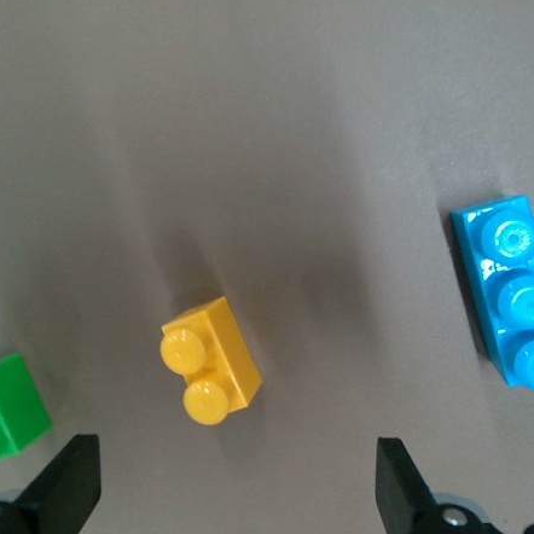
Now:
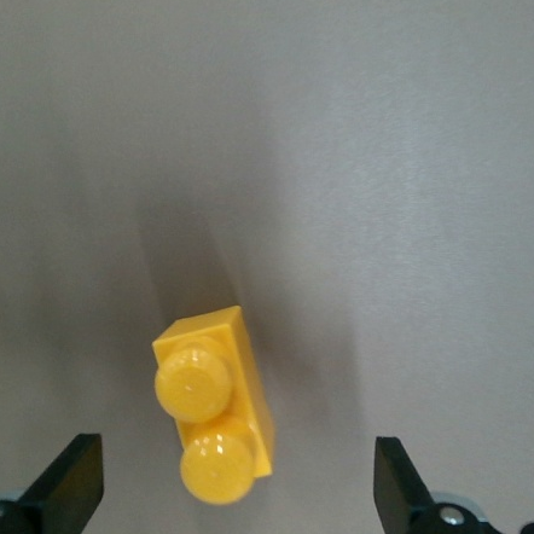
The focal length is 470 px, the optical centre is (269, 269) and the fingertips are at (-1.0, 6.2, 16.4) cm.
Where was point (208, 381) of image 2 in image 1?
[191, 349]
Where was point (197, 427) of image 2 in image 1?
[193, 378]
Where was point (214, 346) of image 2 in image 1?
[197, 326]
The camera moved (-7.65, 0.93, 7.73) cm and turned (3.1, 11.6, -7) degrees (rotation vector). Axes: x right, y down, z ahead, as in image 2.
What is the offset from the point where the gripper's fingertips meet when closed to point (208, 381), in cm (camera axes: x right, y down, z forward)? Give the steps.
Match in image 1: (191, 349)
Lens distortion: small
Corrected for the turn = (191, 349) rotated by (-3.1, -11.6, 7) degrees = (75, 364)
Shift in x = 75 - 208 = -133 px
Pixels from centre = 75 - 269 = -194 px
Depth = (focal length · move right - pixels from centre · move ahead) / shift = (470 · (-7.65) - (-194) · 7.73) / (-133) = (-3595.5 - (-1499.62)) / (-133) = -2095.88 / (-133) = 15.8 cm
Right of the camera = (x - centre x) · depth / focal length = (208 - 269) · 15.8 / 470 = -2.1 cm
Down from the camera = (y - centre y) · depth / focal length = (381 - 269) · 15.8 / 470 = 3.8 cm
Offset = (right, down, depth) - fingertips = (-2.1, 3.8, 15.8) - (-1.0, 6.2, 16.4) = (-1.1, -2.4, -0.6) cm
If I closed now, would that point be between the fingertips? no
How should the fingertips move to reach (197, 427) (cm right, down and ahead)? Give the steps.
Match in image 1: (193, 378)
Lens distortion: small
Corrected for the turn = (193, 378) rotated by (-3.1, -11.6, 7) degrees = (73, 396)
Shift in x = 73 - 197 = -124 px
Pixels from centre = 73 - 269 = -196 px
Depth = (focal length · move right - pixels from centre · move ahead) / shift = (470 · (-7.65) - (-196) · 7.73) / (-124) = (-3595.5 - (-1515.08)) / (-124) = -2080.42 / (-124) = 16.8 cm
Right of the camera = (x - centre x) · depth / focal length = (197 - 269) · 16.8 / 470 = -2.6 cm
Down from the camera = (y - centre y) · depth / focal length = (427 - 269) · 16.8 / 470 = 5.6 cm
Offset = (right, down, depth) - fingertips = (-2.6, 5.6, 16.8) - (-1.0, 6.2, 16.4) = (-1.6, -0.6, 0.4) cm
If I closed now, would that point be between the fingertips? yes
